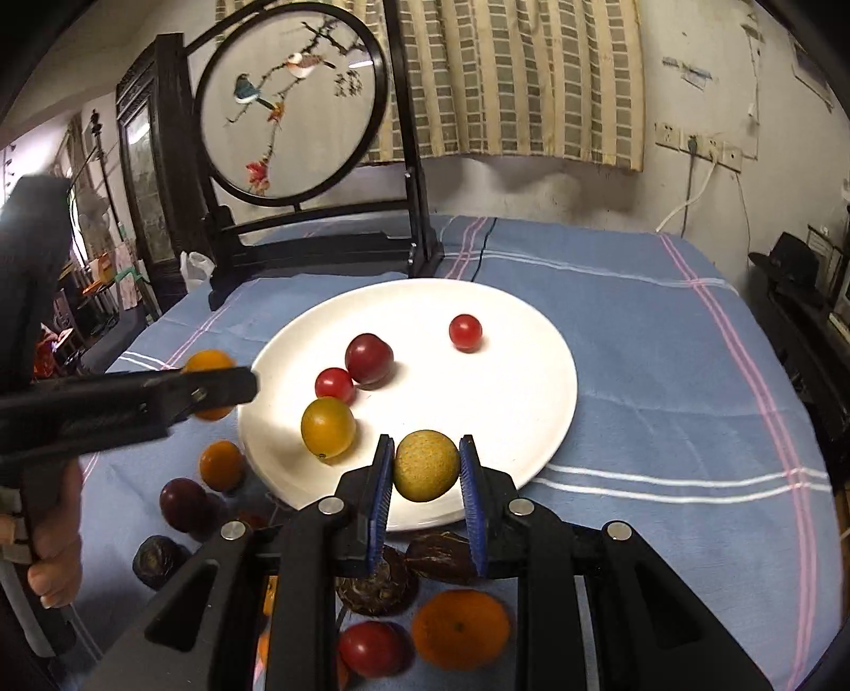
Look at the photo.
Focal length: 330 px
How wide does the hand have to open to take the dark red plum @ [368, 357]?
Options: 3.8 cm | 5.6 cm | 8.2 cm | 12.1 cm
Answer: 3.8 cm
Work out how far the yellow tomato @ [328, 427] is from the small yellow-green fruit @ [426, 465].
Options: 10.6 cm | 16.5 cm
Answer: 10.6 cm
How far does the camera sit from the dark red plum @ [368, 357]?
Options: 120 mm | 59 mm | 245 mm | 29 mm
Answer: 245 mm
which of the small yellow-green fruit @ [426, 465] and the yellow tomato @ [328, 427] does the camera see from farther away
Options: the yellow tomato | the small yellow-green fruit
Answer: the yellow tomato
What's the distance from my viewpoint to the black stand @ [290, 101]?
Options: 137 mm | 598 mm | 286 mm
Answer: 286 mm
